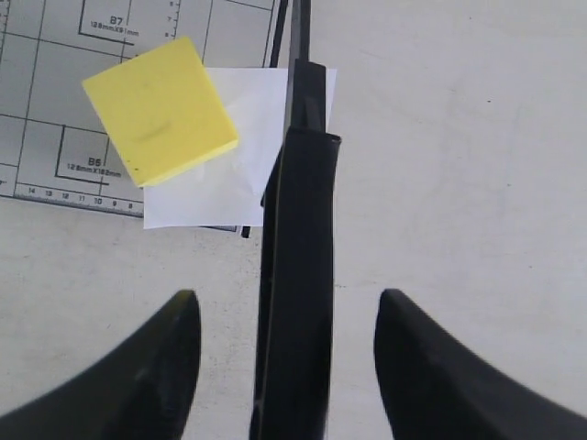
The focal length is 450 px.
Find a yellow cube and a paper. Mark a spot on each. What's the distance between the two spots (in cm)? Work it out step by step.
Yellow cube: pixel (158, 104), depth ≈ 23.9 cm
Paper: pixel (218, 192), depth ≈ 29.9 cm
Offset in the image plane ≈ 5.0 cm
Depth offset = 29.9 − 23.9 = 6.0 cm
Distance = √(offset in the image plane² + depth offset²) = √(5.0² + 6.0²) = 7.8 cm
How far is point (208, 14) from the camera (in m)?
0.30
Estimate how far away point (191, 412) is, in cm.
34.7
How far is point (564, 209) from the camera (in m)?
0.38
